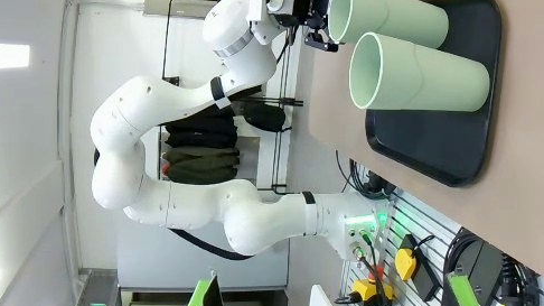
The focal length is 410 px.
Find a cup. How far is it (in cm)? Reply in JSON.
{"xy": [395, 73], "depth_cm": 41.4}
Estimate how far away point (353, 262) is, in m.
1.106
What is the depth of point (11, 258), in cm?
257.7
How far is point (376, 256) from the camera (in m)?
1.004
